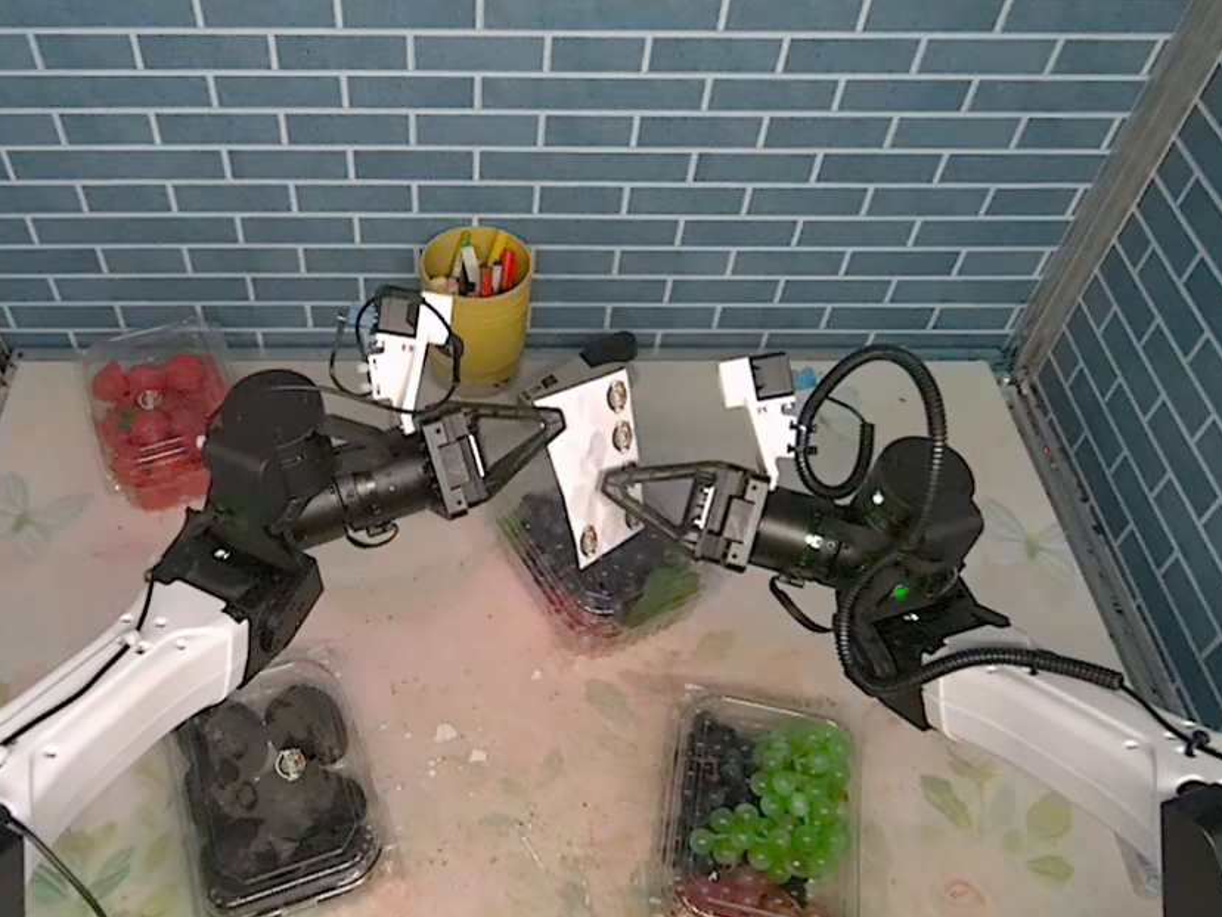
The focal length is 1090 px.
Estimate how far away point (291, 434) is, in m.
0.590
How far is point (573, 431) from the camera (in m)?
0.736
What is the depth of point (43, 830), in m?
0.472
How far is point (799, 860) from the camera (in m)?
0.802
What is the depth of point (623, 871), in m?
0.872
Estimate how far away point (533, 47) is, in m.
0.985
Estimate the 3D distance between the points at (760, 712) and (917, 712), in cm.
23.5
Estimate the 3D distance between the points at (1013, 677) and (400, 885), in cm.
49.3
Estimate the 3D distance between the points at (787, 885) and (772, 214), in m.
0.659
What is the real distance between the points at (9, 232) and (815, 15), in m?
0.823
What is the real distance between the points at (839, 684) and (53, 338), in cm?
96.4
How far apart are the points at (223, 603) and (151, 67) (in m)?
0.615
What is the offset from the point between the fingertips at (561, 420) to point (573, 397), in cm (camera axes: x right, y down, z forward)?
0.8, -1.5, 0.7
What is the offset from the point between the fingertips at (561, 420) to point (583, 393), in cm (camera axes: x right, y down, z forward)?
1.6, -1.8, 1.0
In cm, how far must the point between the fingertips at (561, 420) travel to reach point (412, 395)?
10.6
